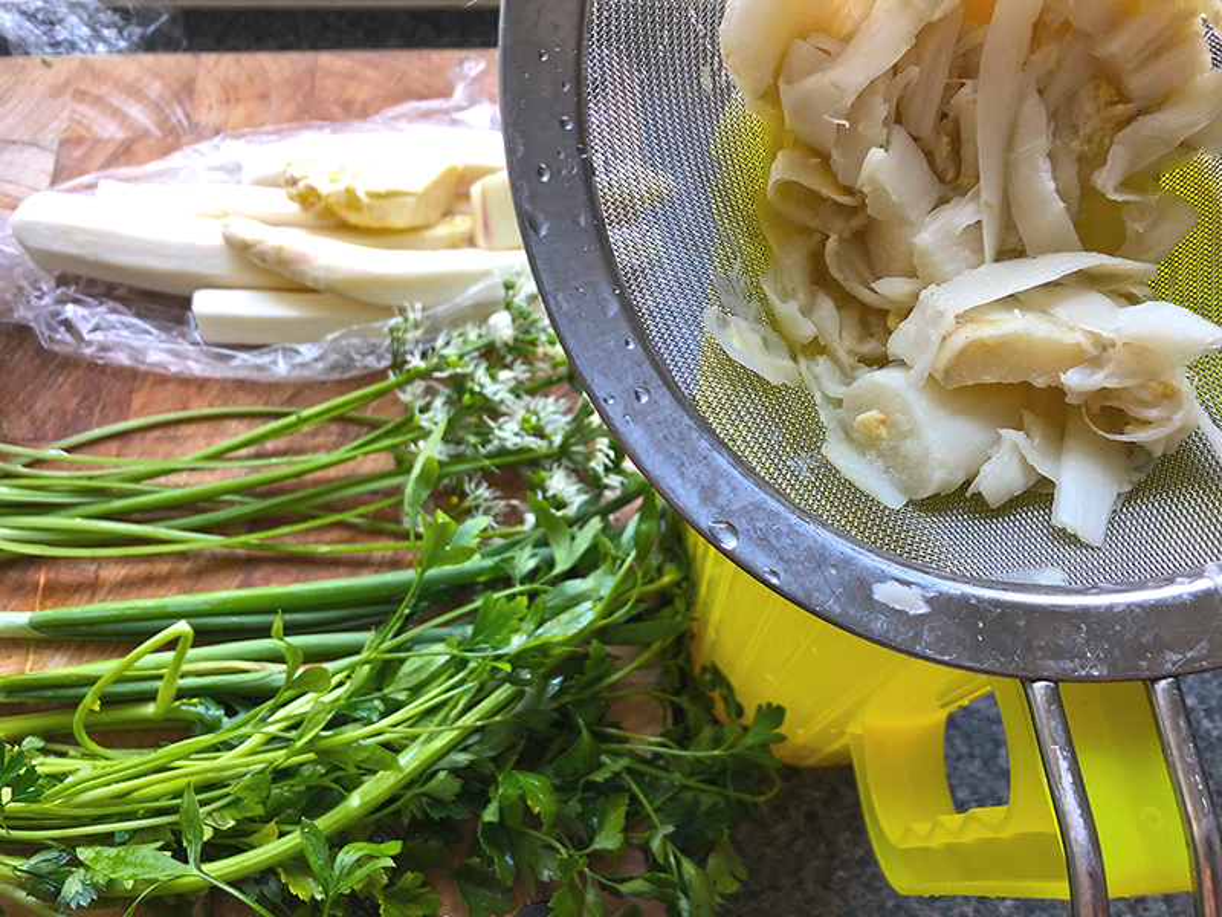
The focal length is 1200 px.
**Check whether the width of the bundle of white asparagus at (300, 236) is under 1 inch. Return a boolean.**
False

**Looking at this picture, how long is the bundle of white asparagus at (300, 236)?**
About 7.0 inches

